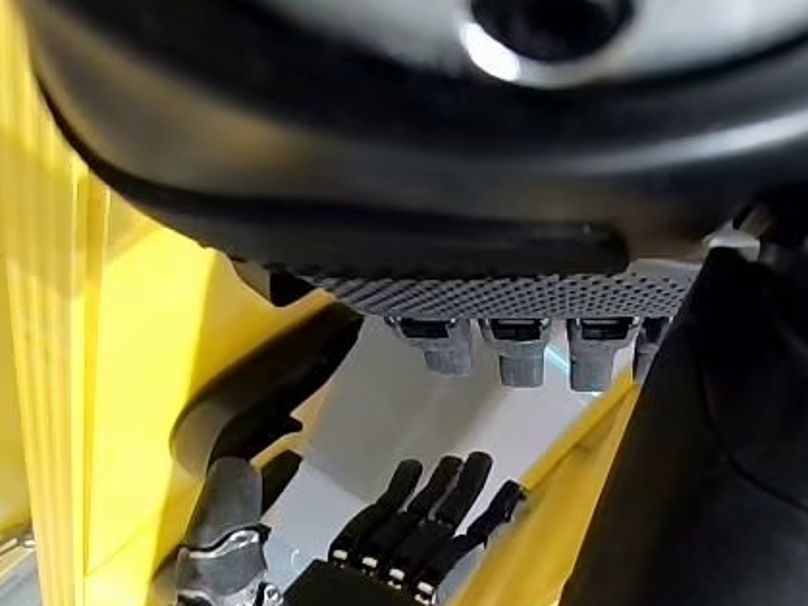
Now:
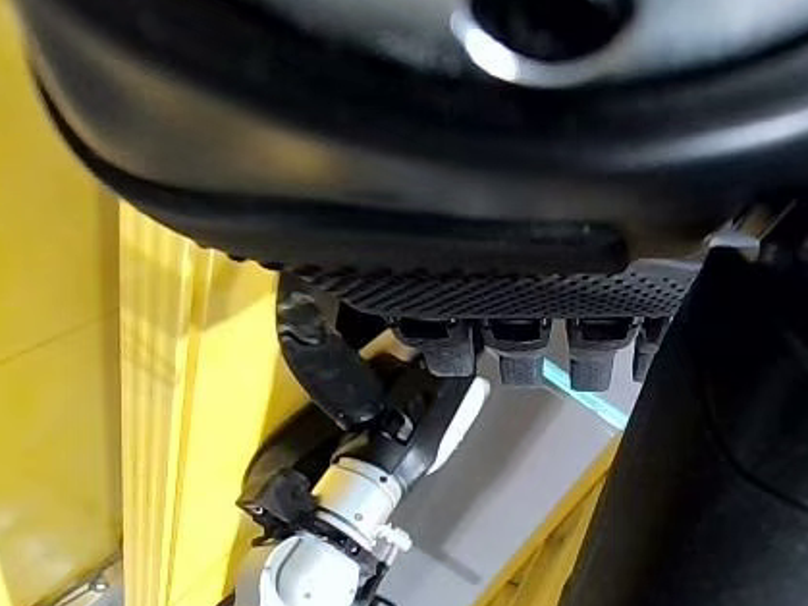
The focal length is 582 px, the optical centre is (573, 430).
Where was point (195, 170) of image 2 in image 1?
on the gripper
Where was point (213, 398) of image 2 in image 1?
[124, 348]
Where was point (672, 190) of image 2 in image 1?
on the gripper
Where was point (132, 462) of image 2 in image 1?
[32, 417]
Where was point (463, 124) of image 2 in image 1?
on the gripper
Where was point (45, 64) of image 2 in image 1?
on the gripper
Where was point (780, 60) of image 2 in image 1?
on the gripper
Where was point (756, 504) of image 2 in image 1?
on the gripper
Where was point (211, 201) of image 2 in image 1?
on the gripper
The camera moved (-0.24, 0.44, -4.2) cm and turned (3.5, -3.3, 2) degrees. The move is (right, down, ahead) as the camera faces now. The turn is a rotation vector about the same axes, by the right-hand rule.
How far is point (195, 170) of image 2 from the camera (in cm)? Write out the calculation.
In image 1: it moves with the camera, so can't triangulate
Depth by eye ~ 5.5 cm
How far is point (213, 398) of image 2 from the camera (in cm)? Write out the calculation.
In image 1: (124, 348)
Lens distortion: small
Corrected for the turn = (124, 348) rotated by (-3.5, 3.3, -2) degrees = (176, 401)
Parallax in x = 176 - 213 = -37 px
Pixels from centre = 176 - 573 = -397 px
Depth = (focal length * move right - pixels from centre * move ahead) / parallax = (582 * (-0.24) - (-397) * (-4.2)) / (-37) = (-139.68 - 1667.4) / (-37) = -1807.08 / (-37) = 48.8 cm
